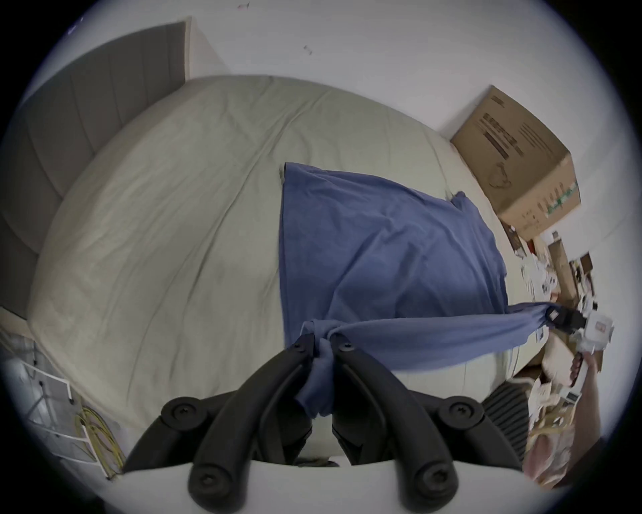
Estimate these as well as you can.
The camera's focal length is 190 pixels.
- How far into the scene is the spot at pixel 215,233, counting from the camera? Tell me briefly.
- The spot at pixel 215,233 sits 0.230 m from the camera.
- What is the direct line distance between the spot at pixel 224,185 and the spot at pixel 193,330? Tell me briefly.
- Going straight from the spot at pixel 224,185 to the spot at pixel 193,330 covers 0.218 m.
- Is the spot at pixel 193,330 in front of the spot at pixel 224,185, as seen from the camera?
- yes
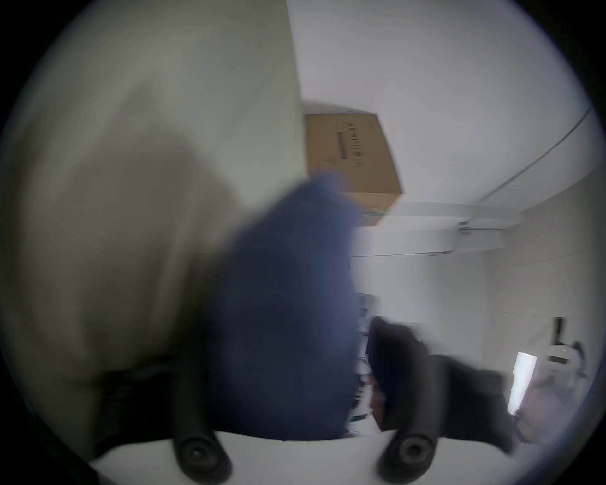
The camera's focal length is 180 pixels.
- How far into the scene is the spot at pixel 382,289, counting from the camera? Tell me briefly.
- The spot at pixel 382,289 sits 2.717 m from the camera.
- What is the direct line distance between the spot at pixel 369,153 and the spot at pixel 379,145? Tell me briefly.
- Going straight from the spot at pixel 369,153 to the spot at pixel 379,145 covers 0.102 m.
- Is the spot at pixel 450,242 in front of the spot at pixel 364,92, as seen from the camera?
- no
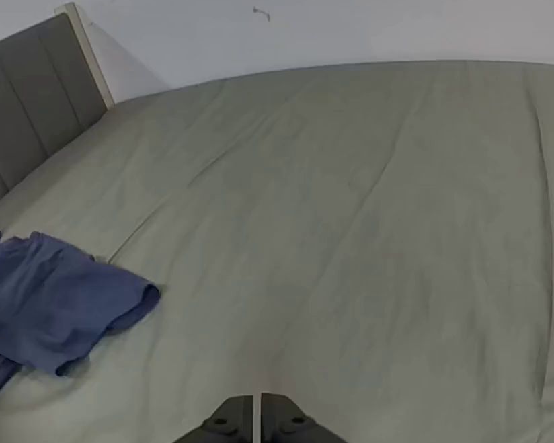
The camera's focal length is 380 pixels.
- How far into the scene is the spot at pixel 275,178, counting from the camera? Tell me briefly.
- The spot at pixel 275,178 sits 0.535 m from the camera.
- What is the direct line distance between the spot at pixel 468,275 and the spot at pixel 149,7? Tell me briefly.
- Going straight from the spot at pixel 468,275 to the spot at pixel 149,7 covers 1.074 m.
- Is the spot at pixel 149,7 in front of the spot at pixel 62,379, as seen from the camera?
- no
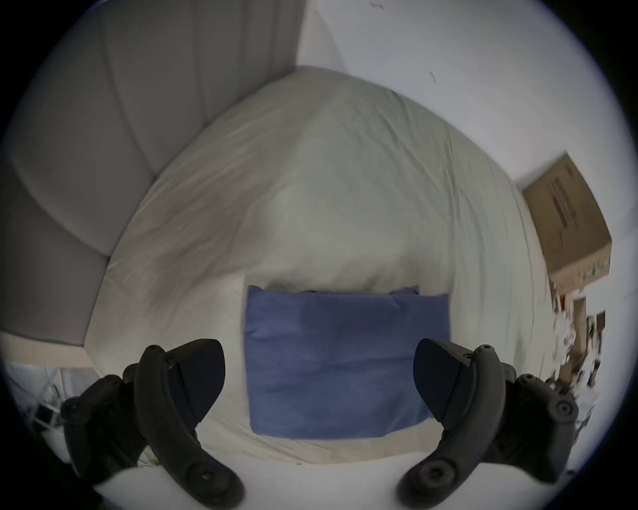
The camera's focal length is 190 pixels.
- How far into the scene is the spot at pixel 199,297, counting from the camera? Tell me briefly.
- The spot at pixel 199,297 sits 0.191 m from the camera.
- What is the direct line distance between the spot at pixel 478,265 and the spot at pixel 199,297? Tell me briefly.
- Going straight from the spot at pixel 478,265 to the spot at pixel 199,297 covers 0.477 m.
- Is the spot at pixel 454,127 in front of the spot at pixel 401,130, as seen from the camera?
- no
